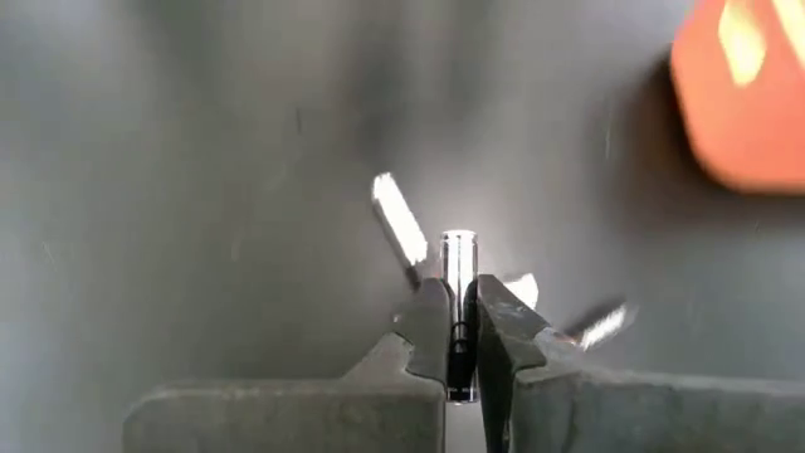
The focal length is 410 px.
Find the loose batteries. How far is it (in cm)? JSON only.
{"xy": [401, 217], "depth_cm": 15.3}
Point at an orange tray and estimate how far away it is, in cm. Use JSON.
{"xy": [745, 102], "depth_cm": 15.6}
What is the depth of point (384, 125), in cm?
17.0
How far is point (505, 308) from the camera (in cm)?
8.5
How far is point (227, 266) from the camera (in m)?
0.14
